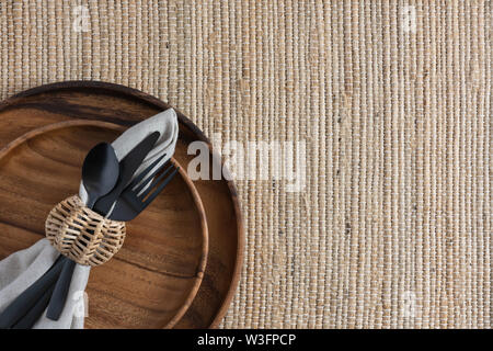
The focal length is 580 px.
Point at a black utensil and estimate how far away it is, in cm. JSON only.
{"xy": [96, 189], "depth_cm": 61.2}
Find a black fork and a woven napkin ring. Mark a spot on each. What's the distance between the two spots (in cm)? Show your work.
Black fork: at (144, 190), depth ≈ 63.2 cm
Woven napkin ring: at (83, 233), depth ≈ 59.5 cm
Difference in the image plane ≈ 6.9 cm
Depth difference = 63.2 - 59.5 = 3.7 cm
Distance = sqrt(difference in the image plane^2 + depth difference^2) = sqrt(6.9^2 + 3.7^2) = 7.8 cm
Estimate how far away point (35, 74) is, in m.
0.73
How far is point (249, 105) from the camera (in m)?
0.75
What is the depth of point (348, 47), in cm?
76.2
